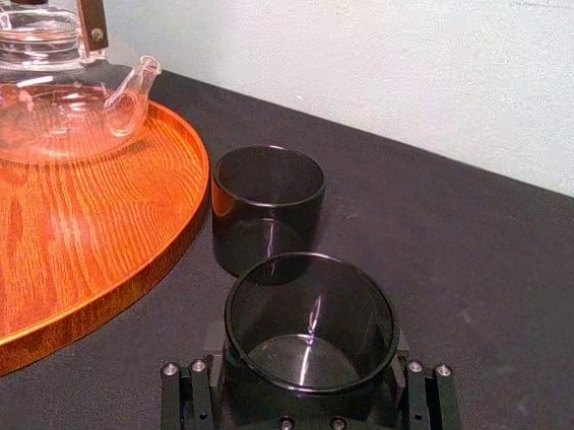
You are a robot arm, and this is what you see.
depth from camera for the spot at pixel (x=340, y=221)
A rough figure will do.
It's roughly 0.29 metres from the lens.

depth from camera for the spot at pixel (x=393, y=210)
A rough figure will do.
It's roughly 0.31 metres from the lens.

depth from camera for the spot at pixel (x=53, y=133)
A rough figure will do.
It's roughly 0.28 metres from the lens.

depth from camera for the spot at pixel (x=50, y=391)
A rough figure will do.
It's roughly 0.17 metres from the lens.

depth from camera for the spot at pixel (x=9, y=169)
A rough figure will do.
It's roughly 0.30 metres from the lens.

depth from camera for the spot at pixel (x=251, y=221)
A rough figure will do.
It's roughly 0.21 metres from the lens.

